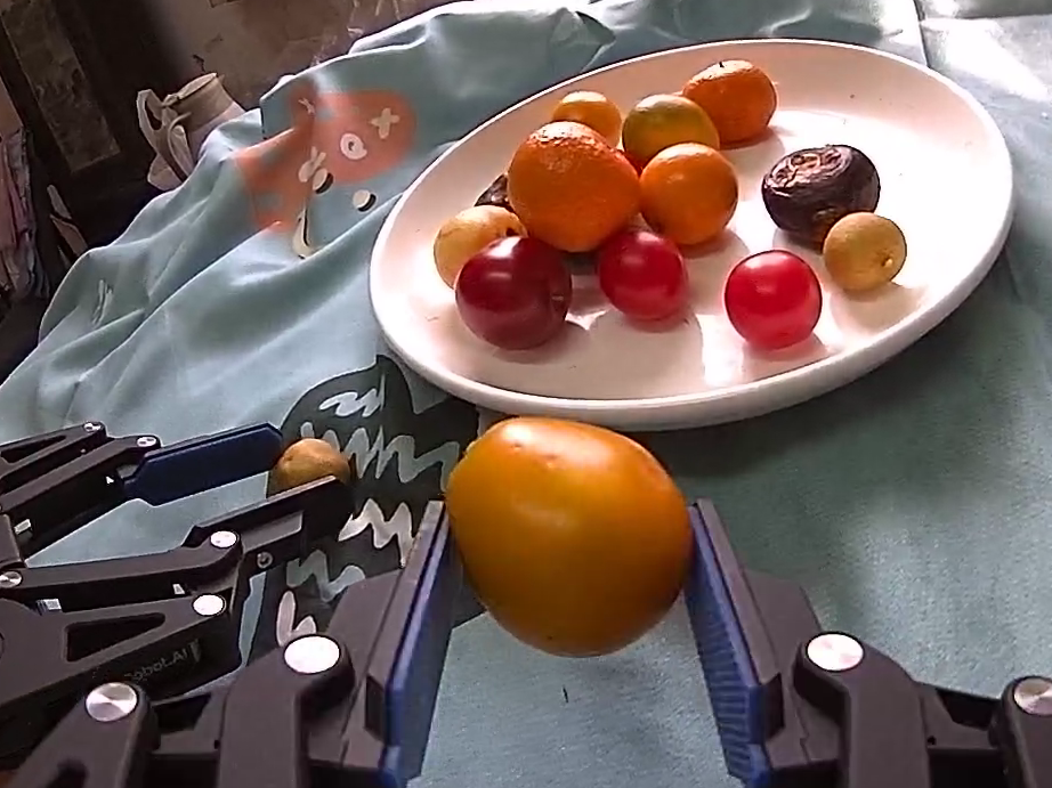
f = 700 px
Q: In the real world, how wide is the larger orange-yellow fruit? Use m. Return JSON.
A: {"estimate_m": 0.036}
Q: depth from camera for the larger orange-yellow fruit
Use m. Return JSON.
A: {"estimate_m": 0.099}
